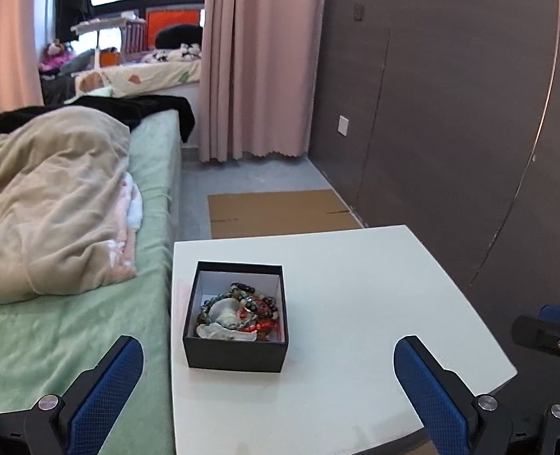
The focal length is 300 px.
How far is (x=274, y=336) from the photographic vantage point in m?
0.322

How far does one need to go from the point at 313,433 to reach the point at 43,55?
112.58 inches

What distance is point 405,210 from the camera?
107.4 cm

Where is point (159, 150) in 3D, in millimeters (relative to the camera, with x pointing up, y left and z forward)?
(234, 356, 830)

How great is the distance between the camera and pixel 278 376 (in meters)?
0.301

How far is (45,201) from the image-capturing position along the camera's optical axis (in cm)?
43.0

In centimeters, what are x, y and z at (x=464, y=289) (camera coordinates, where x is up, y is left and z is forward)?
(-17.9, -57.3, 78.8)

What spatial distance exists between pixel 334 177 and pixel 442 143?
2.715 ft

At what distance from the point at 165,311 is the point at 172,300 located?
2.2cm

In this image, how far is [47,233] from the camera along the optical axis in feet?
1.159

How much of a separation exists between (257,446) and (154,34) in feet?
8.542

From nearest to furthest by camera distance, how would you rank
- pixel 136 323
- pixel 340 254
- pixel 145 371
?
pixel 145 371, pixel 136 323, pixel 340 254

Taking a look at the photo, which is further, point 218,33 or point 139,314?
point 218,33

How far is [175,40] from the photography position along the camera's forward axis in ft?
5.015

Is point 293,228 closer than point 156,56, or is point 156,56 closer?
point 293,228

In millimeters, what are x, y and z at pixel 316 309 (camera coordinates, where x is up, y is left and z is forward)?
(-108, -49, 388)

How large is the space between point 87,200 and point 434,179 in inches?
38.60

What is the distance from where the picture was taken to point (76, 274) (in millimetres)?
348

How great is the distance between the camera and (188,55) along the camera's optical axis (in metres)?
1.478

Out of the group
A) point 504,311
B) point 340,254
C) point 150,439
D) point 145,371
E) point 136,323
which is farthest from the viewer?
point 504,311

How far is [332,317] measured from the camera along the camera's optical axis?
380mm

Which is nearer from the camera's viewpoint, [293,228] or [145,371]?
[145,371]

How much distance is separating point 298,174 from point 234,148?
0.414 meters
